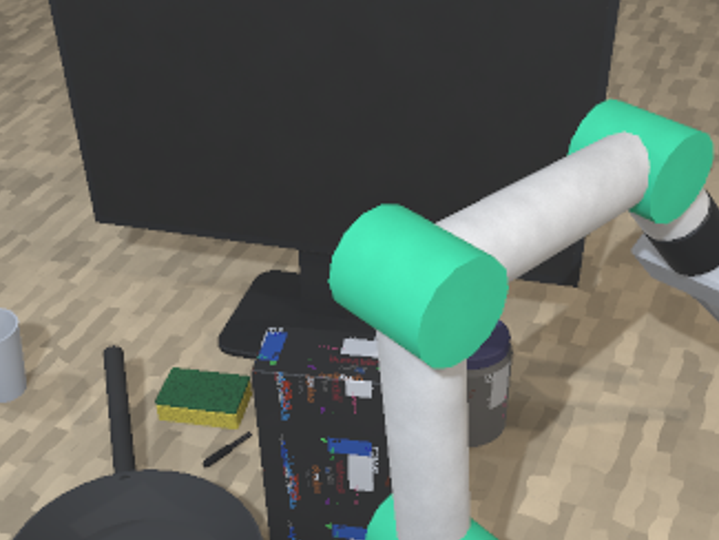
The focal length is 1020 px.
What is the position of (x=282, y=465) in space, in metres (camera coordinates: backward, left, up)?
(-0.869, 0.066, -0.169)

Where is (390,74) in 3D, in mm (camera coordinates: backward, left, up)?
(-1020, -28, 187)

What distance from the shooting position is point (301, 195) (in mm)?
1126

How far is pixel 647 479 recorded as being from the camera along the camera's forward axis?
1010 mm

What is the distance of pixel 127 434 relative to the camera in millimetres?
998

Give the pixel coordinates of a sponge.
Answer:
(204,397)

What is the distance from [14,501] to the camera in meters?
0.992

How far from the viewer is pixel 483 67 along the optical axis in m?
0.991

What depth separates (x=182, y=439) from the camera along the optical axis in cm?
106.5

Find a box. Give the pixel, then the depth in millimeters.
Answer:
(321,441), 844 millimeters

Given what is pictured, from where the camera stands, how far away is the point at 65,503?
938mm

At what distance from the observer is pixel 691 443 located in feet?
3.446

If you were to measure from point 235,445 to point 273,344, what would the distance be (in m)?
0.247
